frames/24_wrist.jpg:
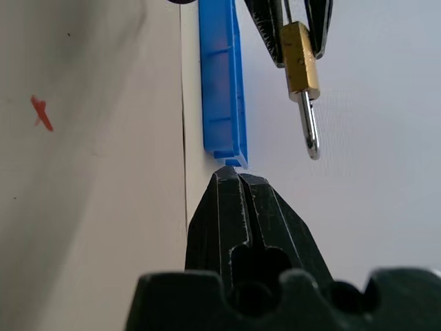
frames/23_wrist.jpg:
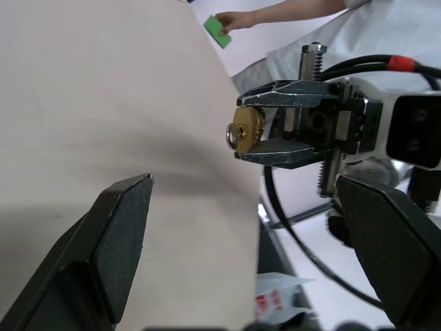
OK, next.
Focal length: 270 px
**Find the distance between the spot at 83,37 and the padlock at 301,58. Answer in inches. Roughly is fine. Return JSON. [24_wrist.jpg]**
{"result_in": 5}

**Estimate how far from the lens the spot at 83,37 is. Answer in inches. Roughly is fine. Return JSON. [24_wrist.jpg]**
{"result_in": 6}

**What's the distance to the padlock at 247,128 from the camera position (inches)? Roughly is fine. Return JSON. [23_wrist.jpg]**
{"result_in": 5}

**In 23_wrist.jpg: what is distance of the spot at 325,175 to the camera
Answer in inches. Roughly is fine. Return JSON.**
{"result_in": 7}

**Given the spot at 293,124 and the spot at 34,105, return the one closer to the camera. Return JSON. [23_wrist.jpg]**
{"result": "spot at 34,105"}

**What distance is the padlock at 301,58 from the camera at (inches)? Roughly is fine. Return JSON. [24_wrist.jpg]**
{"result_in": 4}

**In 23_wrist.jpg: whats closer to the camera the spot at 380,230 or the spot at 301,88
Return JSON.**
{"result": "spot at 380,230"}

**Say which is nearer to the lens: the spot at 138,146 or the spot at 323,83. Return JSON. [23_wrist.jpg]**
{"result": "spot at 323,83"}

